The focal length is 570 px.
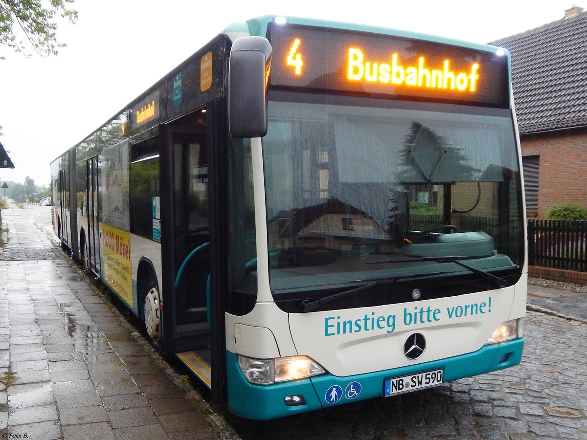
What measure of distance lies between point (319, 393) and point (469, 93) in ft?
7.72

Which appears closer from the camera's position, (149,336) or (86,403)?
(86,403)

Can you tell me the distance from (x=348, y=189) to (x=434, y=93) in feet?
3.31

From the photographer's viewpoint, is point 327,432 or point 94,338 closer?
point 327,432

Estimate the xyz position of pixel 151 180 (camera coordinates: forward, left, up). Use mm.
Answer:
(5480, 1375, 381)

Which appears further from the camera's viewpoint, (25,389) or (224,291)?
(25,389)

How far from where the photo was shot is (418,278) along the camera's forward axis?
3771mm

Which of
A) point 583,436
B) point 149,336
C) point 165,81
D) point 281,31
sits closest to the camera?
point 281,31

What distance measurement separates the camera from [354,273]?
3.58 m

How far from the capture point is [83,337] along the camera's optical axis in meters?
6.41

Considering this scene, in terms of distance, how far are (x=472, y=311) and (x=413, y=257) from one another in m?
0.70

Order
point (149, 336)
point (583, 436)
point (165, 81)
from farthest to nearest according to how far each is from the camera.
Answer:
1. point (149, 336)
2. point (165, 81)
3. point (583, 436)

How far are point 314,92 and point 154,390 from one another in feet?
9.20

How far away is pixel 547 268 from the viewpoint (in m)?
11.8

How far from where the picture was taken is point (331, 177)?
354 cm

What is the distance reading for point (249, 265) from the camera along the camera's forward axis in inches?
135

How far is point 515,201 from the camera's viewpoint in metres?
4.25

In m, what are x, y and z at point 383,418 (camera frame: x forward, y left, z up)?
(4.34, -0.69, -1.52)

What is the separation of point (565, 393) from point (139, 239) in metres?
4.33

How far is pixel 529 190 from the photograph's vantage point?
17031 millimetres

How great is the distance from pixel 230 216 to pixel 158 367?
8.08 ft

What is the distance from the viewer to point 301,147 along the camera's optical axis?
346cm

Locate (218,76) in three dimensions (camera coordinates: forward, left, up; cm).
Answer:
(377, 50, 96)
